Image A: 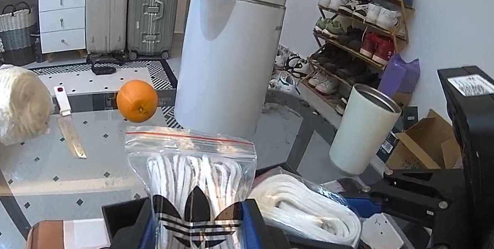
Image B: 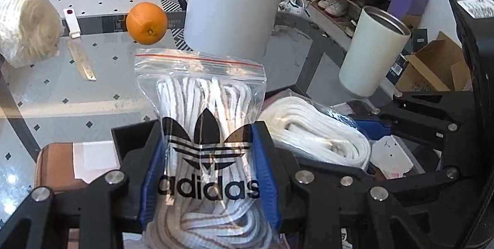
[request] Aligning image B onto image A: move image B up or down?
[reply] down
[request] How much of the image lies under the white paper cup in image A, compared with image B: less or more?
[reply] less
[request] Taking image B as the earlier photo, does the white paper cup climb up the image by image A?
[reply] no
